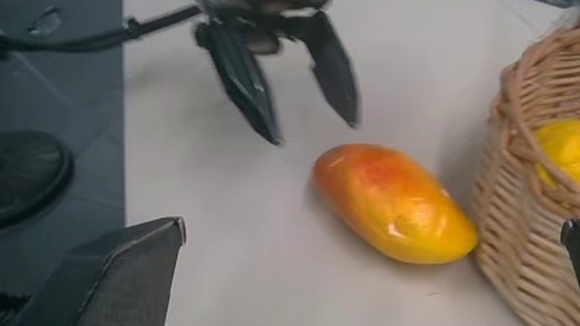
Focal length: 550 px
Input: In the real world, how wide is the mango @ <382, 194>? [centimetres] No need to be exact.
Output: approximately 5 cm
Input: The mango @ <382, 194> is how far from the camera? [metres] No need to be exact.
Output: approximately 0.30 m
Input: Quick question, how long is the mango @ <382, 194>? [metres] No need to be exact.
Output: approximately 0.10 m
